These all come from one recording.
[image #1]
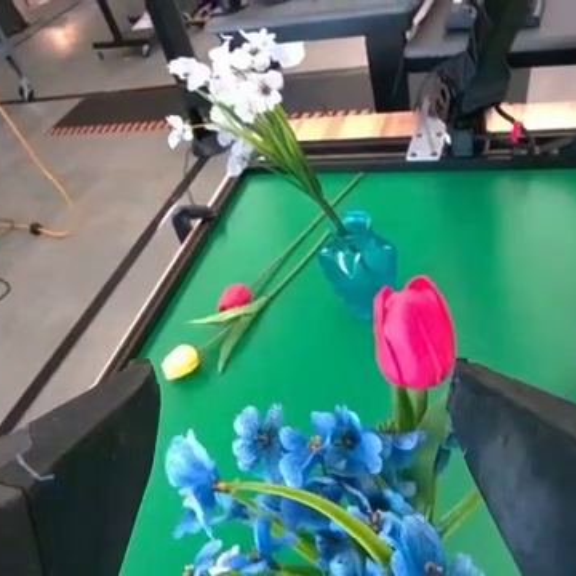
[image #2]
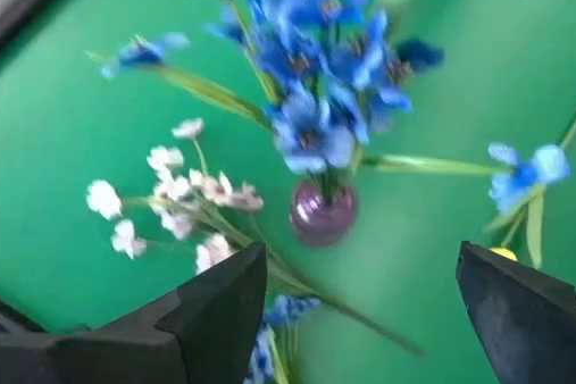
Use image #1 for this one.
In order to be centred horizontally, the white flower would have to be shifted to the right.
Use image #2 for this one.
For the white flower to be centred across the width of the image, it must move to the right.
